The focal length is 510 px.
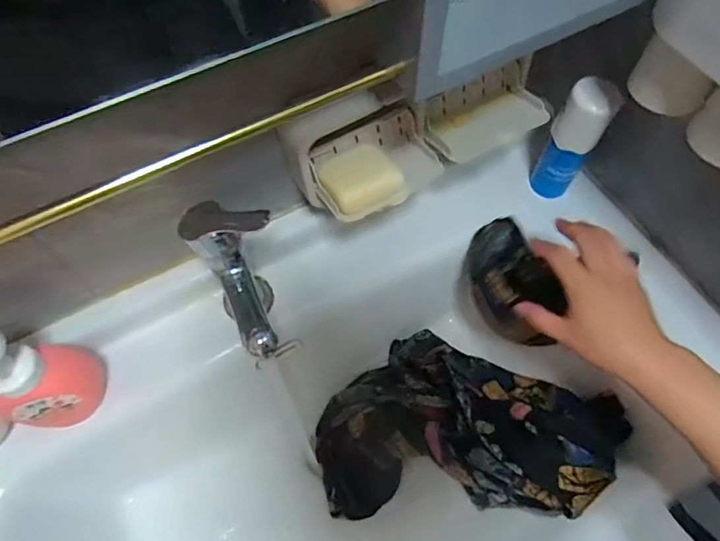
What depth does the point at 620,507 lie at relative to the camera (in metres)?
0.507

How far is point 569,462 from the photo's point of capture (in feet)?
1.670

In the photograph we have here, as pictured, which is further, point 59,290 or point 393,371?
point 393,371

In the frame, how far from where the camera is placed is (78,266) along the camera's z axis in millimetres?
523

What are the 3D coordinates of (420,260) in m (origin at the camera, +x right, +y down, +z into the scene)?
(0.081, -0.013, 0.682)

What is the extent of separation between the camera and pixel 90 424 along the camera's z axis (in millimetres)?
555

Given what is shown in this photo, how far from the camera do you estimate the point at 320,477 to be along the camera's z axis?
62.5 centimetres

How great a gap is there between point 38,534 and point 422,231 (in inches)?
21.27

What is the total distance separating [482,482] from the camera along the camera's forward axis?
58.9cm

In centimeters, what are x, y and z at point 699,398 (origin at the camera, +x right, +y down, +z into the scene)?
(24.9, 9.4, 37.5)

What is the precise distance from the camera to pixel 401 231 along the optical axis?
2.213 ft

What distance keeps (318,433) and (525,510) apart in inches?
10.12

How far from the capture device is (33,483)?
0.520 metres

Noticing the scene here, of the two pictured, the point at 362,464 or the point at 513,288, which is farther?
the point at 362,464

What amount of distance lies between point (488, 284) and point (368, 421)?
0.231m

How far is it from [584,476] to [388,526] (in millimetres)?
228

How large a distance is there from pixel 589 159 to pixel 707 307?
22.5cm

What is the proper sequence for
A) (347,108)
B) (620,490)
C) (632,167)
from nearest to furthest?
(347,108), (620,490), (632,167)

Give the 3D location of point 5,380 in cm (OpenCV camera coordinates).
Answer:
(-30.4, 9.4, 43.8)

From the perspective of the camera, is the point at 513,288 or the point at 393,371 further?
the point at 393,371

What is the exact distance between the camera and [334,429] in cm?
64.2

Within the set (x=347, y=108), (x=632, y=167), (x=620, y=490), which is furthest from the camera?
(x=632, y=167)

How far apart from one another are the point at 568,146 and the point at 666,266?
0.191 meters
